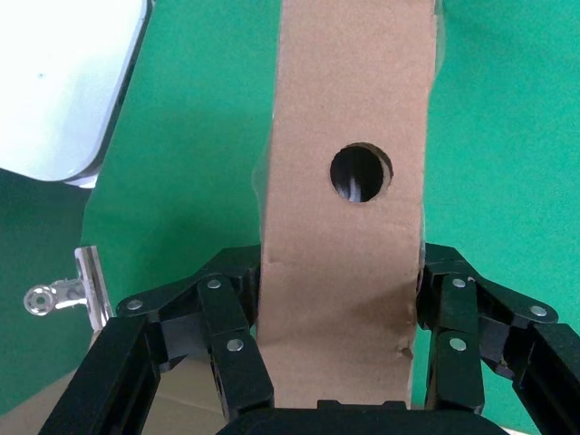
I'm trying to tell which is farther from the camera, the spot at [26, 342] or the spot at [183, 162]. the spot at [26, 342]
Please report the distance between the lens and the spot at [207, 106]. approx. 37.7 centimeters
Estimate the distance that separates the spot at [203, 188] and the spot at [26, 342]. approx. 105.6 centimeters
